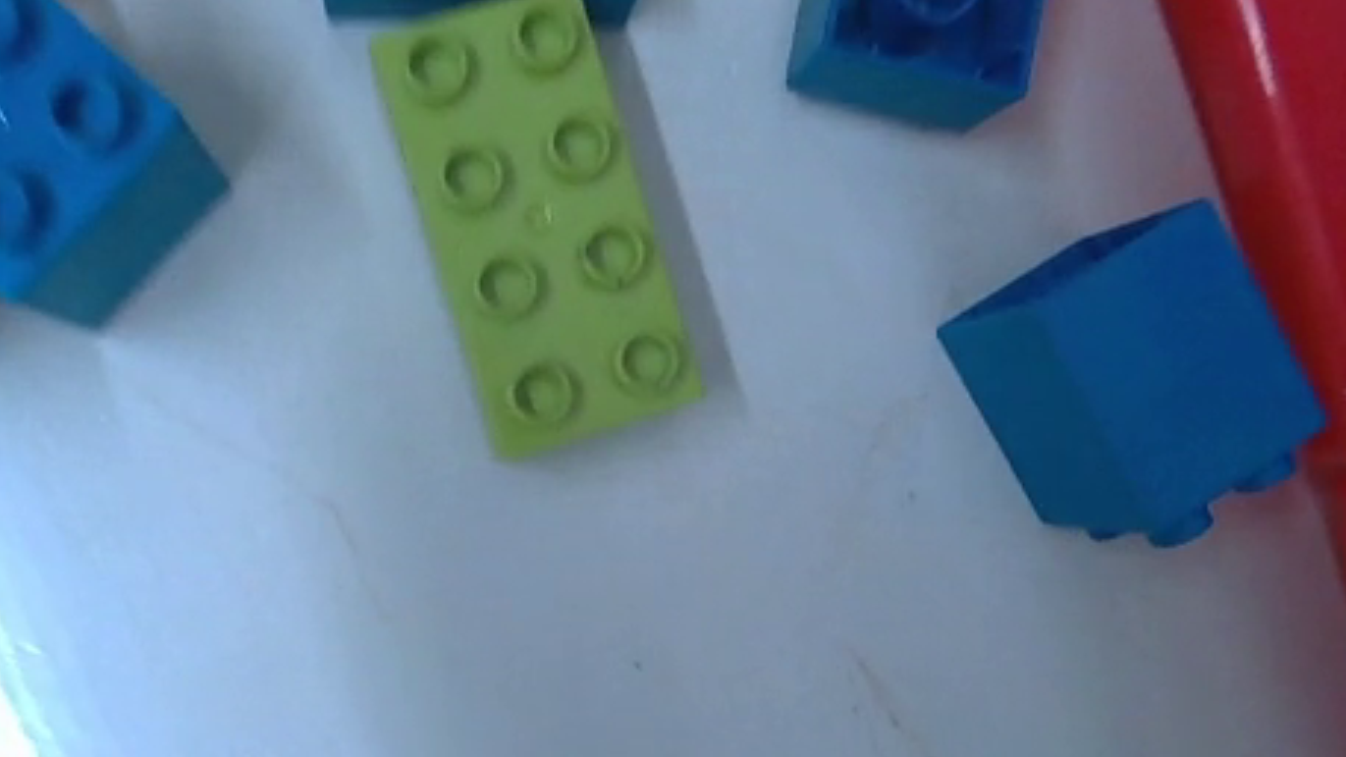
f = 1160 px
Give an estimate of the overall length of the green brick at x=505, y=113. Reply in plain English.
I'd put the green brick at x=505, y=113 at 6 centimetres.
Do you know how wide the green brick at x=505, y=113 is? Reply in plain English.
About 3 centimetres, judging by the image.
In three-dimensional space, how far apart are the green brick at x=505, y=113 and the blue lego at x=1132, y=375? Reply in plain English.
~10 centimetres
